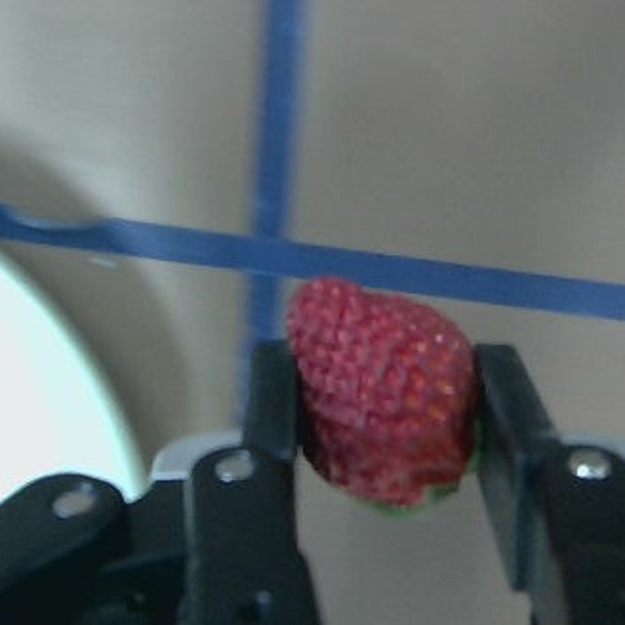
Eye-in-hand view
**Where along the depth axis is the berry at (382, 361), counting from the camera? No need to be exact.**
5 inches

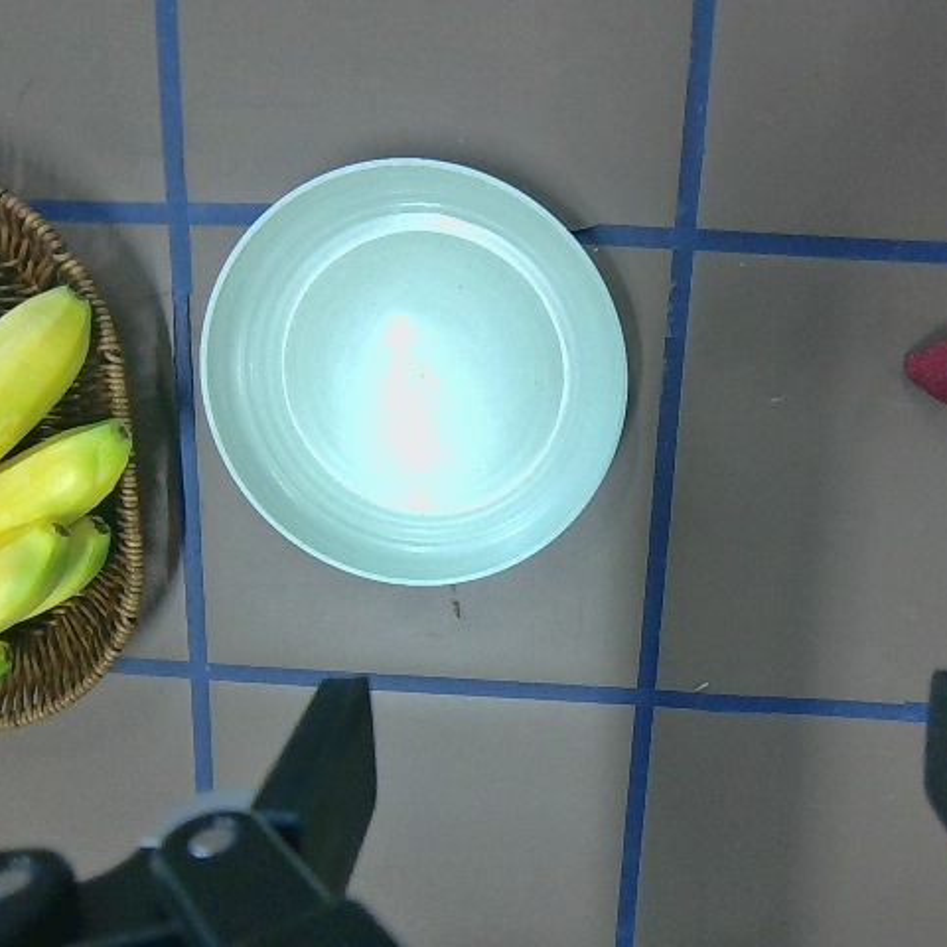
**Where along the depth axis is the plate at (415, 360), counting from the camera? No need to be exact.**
17 inches

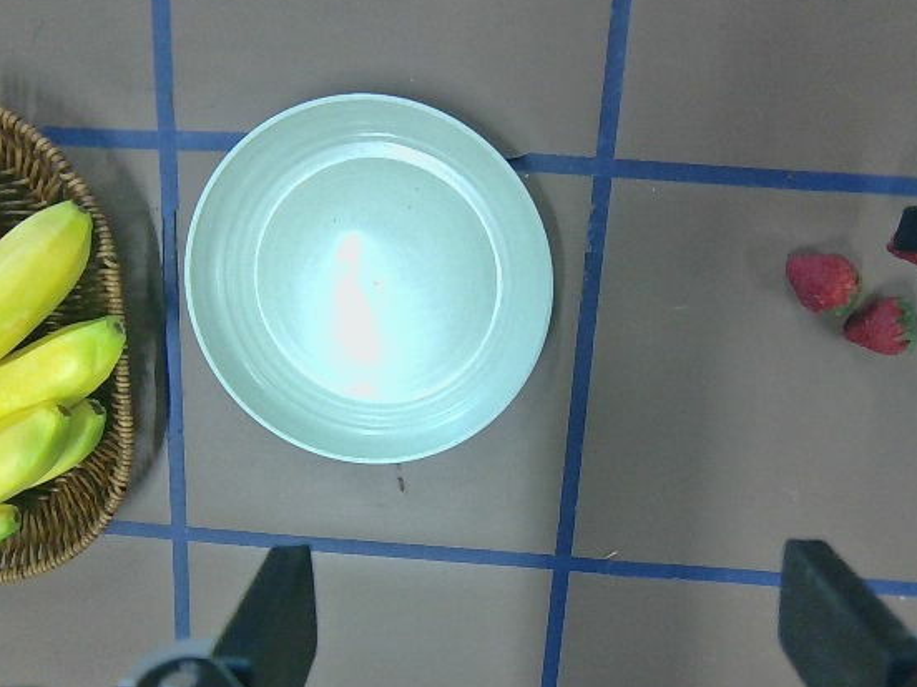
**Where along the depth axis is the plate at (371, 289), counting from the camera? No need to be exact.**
17 inches

